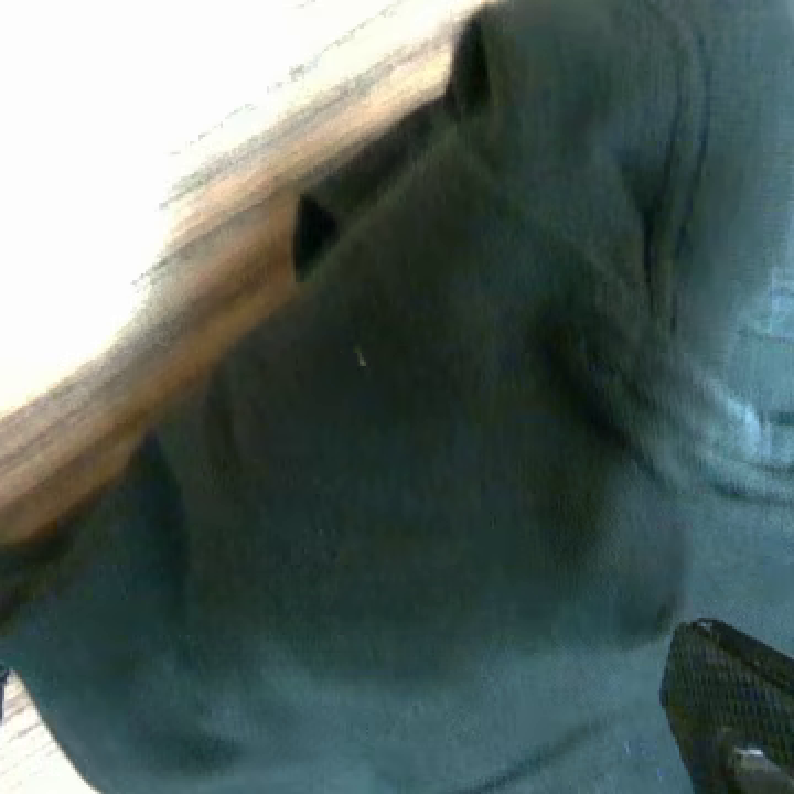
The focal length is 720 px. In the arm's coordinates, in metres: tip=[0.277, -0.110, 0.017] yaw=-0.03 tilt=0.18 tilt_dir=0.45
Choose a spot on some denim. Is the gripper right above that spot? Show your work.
Denim: at (587, 417)
Where the gripper would land: (327, 638)
Offset right in the image ≈ 0.036 m
Offset up in the image ≈ 0.030 m
Image right, in the arm's axes = (cos(yaw), sin(yaw)) = (cos(-0.03), sin(-0.03)) = (1.000, -0.030)
Image up, in the arm's axes = (-sin(yaw), cos(yaw)) = (0.030, 1.000)
Move = offset right × image right + offset up × image up = 0.036 × (1.000, -0.030) + 0.030 × (0.030, 1.000) = (0.037, 0.029) m
New position = tip + move = (0.277, -0.110) + (0.037, 0.029) = (0.314, -0.081) m
Length of the move = √(0.037² + 0.029²) = 0.047 m
Lined up (within 0.02 m)? 0.047 ≥ 0.02, so no
